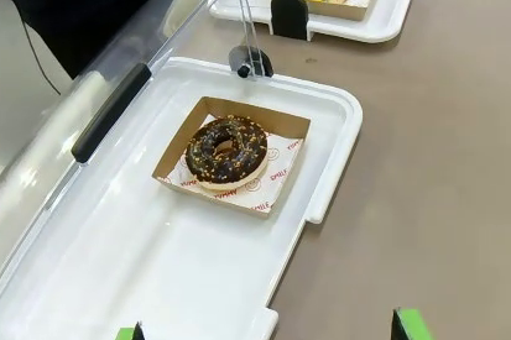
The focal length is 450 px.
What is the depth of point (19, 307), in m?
0.453
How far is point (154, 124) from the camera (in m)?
0.564
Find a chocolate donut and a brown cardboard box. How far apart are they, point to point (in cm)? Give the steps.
Chocolate donut: at (227, 151), depth ≈ 49.6 cm
Brown cardboard box: at (281, 124), depth ≈ 51.8 cm
Offset in the image plane ≈ 7.1 cm
Depth offset = 51.8 − 49.6 = 2.2 cm
Total distance = √(offset in the image plane² + depth offset²) = √(7.1² + 2.2²) = 7.4 cm
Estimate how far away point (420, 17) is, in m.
0.626
